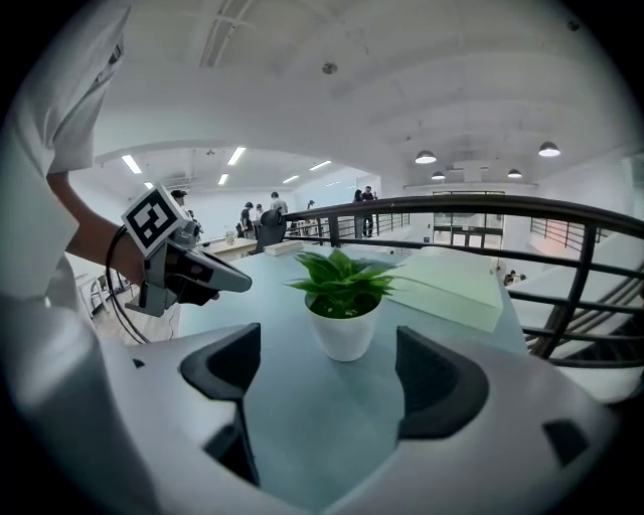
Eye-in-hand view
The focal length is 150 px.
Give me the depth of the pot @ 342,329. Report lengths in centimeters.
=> Roughly 16.3 centimeters
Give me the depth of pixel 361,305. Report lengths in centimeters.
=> Roughly 19.2 centimeters
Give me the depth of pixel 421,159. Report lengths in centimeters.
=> Roughly 291.9 centimeters
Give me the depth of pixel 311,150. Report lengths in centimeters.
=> Roughly 256.0 centimeters
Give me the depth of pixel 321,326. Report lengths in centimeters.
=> Roughly 17.2 centimeters
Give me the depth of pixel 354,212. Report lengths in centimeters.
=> Roughly 86.9 centimeters
